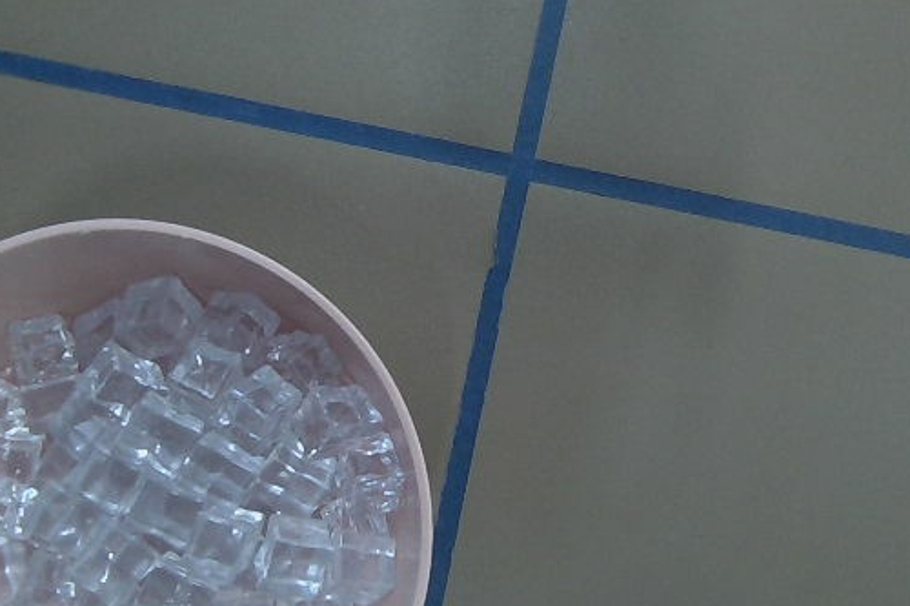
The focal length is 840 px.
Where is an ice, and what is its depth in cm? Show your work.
Pixel: (42, 348)
Opposite edges: (9, 354), (74, 343)
Span in pixels = √((74 - 9)² + (354 - 343)²) = 66 px
True span ≈ 2.4 cm
Distance from the camera = focal length × true span / span in pixels = 840 × 2.4 / 66 = 30.5 cm
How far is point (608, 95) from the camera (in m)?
0.37
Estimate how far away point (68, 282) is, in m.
0.31
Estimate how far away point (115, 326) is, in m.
0.32
